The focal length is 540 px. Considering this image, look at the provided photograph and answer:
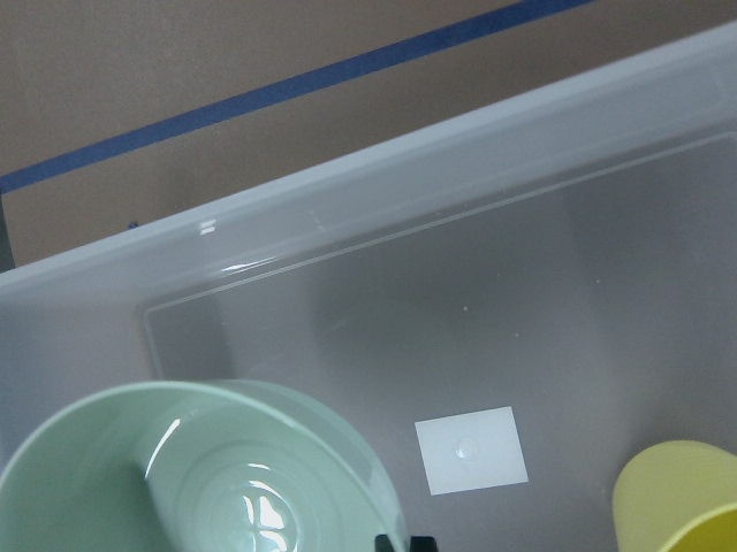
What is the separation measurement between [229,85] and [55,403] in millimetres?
194

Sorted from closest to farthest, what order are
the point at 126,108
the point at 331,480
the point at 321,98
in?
the point at 331,480 → the point at 321,98 → the point at 126,108

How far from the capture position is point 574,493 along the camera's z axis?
0.236 metres

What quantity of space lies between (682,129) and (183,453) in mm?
239

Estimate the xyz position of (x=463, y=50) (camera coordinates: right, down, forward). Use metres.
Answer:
(0.043, -0.104, 0.243)

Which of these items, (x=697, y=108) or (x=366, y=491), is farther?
(x=697, y=108)

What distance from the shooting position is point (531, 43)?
23.6 cm

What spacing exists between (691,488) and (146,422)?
0.187 metres

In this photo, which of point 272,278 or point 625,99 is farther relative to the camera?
point 272,278

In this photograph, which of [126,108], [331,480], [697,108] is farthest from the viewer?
[126,108]

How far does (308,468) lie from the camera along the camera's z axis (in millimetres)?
198

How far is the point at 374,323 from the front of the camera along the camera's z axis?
0.253 metres

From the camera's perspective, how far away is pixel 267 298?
10.40 inches

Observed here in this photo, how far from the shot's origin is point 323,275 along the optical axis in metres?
0.258

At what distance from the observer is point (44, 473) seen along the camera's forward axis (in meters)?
0.175

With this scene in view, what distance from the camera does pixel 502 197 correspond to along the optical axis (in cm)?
23.9

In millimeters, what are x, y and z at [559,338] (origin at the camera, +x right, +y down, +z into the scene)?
(84, 26, 236)

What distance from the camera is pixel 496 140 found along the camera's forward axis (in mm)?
162

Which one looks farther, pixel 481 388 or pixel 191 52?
pixel 191 52

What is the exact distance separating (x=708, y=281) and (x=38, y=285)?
29.1cm

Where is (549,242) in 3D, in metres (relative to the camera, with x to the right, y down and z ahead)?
(0.080, -0.016, 0.236)

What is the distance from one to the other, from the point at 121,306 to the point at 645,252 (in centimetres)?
25.3

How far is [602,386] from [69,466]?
21.0cm
